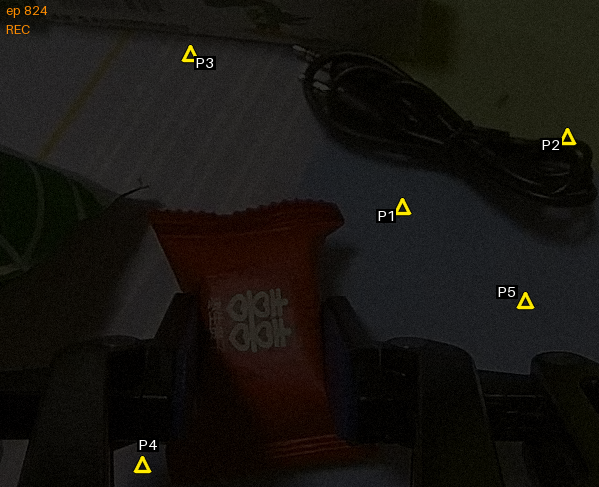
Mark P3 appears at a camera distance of 212mm.
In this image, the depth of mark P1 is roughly 189mm.
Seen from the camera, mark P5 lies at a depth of 177mm.
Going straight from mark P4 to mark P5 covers 106mm.
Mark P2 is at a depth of 191mm.
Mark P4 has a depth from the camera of 163mm.
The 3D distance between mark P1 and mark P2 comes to 54mm.
